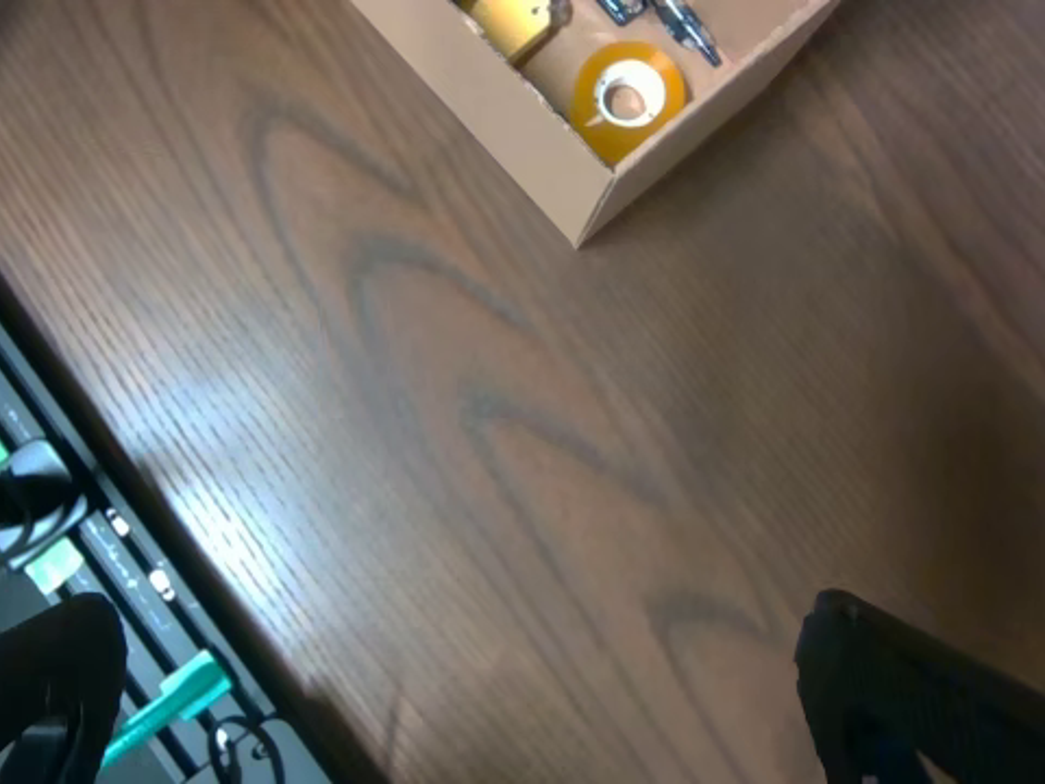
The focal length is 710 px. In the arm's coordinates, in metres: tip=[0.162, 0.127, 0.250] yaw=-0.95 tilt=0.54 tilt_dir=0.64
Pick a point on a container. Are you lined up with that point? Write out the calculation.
Container: pixel (717, 99)
Going straight down, the gripper lands at: (458, 515)
Error right in the picture ~ 0.100 m
Error up in the picture ~ 0.167 m
Picture right, in the arm's axes = (cos(yaw), sin(yaw)) = (cos(-0.95), sin(-0.95)) = (0.582, -0.813)
Picture up, in the arm's axes = (-sin(yaw), cos(yaw)) = (0.813, 0.582)
Move = error right * picture right + error up * picture up = 0.100 * (0.582, -0.813) + 0.167 * (0.813, 0.582) = (0.194, 0.016) m
New position = tip + move = (0.162, 0.127) + (0.194, 0.016) = (0.356, 0.143) m
Distance to move = sqrt(0.194**2 + 0.016**2) = 0.195 m
Lined up (within 0.02 m)? 0.195 >= 0.02, so no
